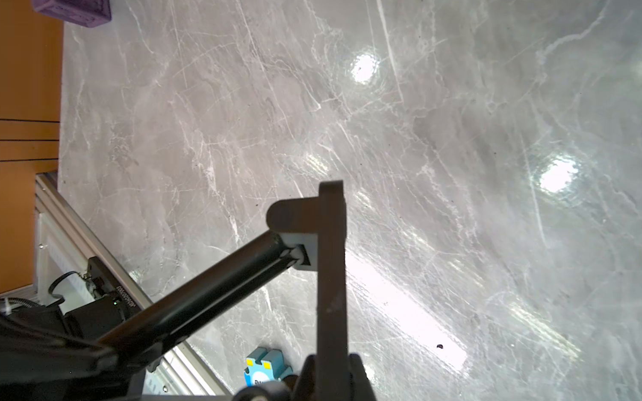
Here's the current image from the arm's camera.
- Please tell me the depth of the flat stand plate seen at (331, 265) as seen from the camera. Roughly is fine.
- approximately 8 cm
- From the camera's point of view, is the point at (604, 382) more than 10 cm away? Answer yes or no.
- yes
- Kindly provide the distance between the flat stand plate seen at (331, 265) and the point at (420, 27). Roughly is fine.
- approximately 18 cm
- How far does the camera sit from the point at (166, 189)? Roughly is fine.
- approximately 36 cm
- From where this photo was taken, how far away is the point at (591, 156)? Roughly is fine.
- approximately 16 cm
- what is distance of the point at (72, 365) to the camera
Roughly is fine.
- approximately 8 cm
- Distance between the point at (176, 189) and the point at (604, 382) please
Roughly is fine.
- approximately 41 cm
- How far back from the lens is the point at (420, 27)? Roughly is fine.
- approximately 19 cm
